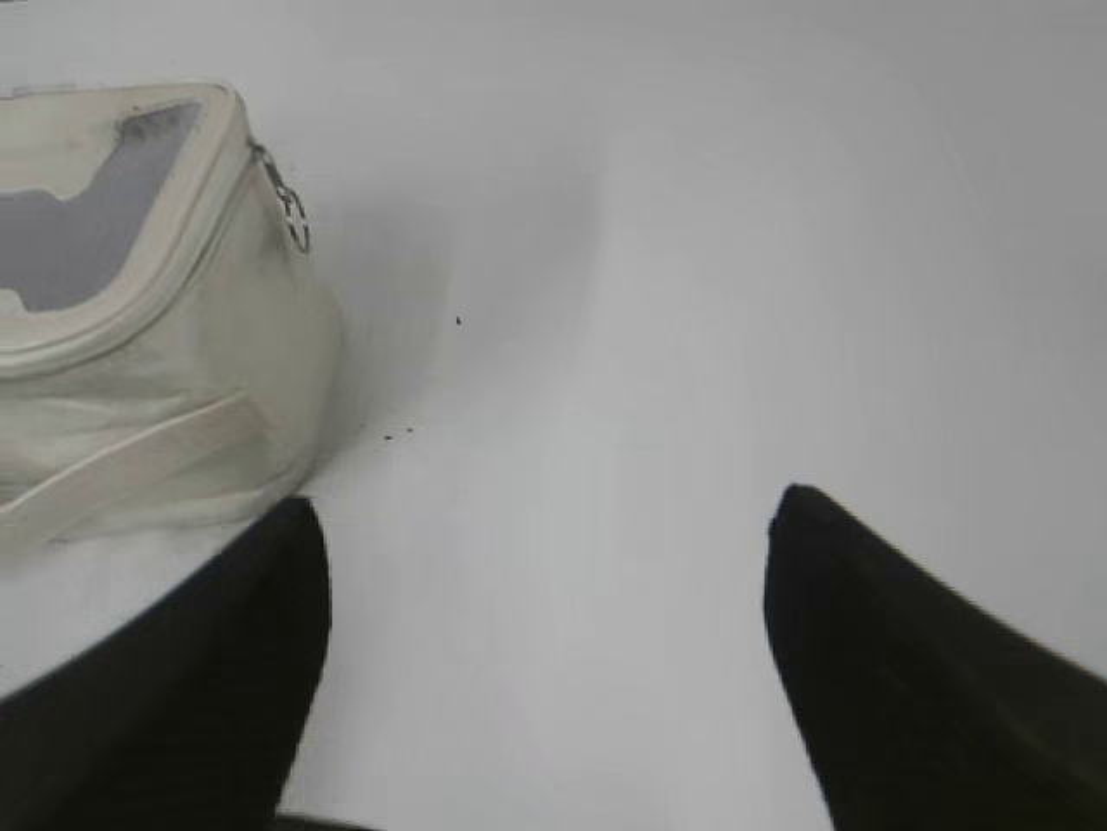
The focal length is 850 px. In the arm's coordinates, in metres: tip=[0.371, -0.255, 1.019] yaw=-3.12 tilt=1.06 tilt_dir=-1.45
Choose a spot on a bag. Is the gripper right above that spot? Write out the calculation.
Bag: pixel (170, 333)
Where the gripper would land: (660, 823)
Gap right in the image: about -0.143 m
Gap up in the image: about 0.135 m
Image right, in the arm's axes = (cos(yaw), sin(yaw)) = (cos(-3.12), sin(-3.12)) = (-1.000, -0.022)
Image up, in the arm's axes = (-sin(yaw), cos(yaw)) = (0.022, -1.000)
Move = gap right * image right + gap up * image up = -0.143 * (-1.000, -0.022) + 0.135 * (0.022, -1.000) = (0.146, -0.132) m
Goal = tip + move = (0.371, -0.255) + (0.146, -0.132) = (0.517, -0.387) m
Distance to move = sqrt(0.146^2 + (-0.132)^2) = 0.197 m
Lined up (within 0.02 m)? 0.197 >= 0.02, so no
